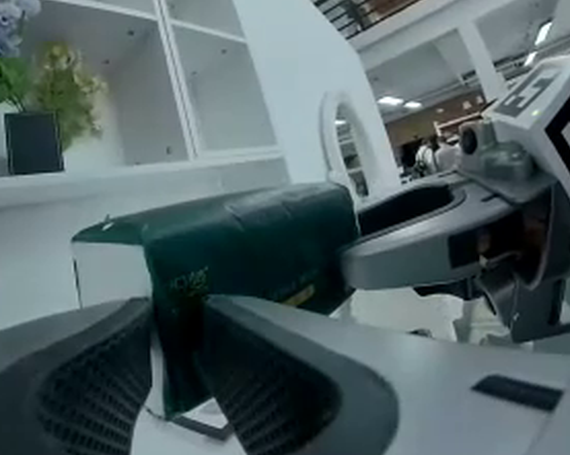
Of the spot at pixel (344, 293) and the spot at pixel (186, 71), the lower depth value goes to the spot at pixel (344, 293).
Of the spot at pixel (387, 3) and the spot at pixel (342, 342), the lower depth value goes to the spot at pixel (342, 342).
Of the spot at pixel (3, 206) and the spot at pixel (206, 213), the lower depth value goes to the spot at pixel (206, 213).
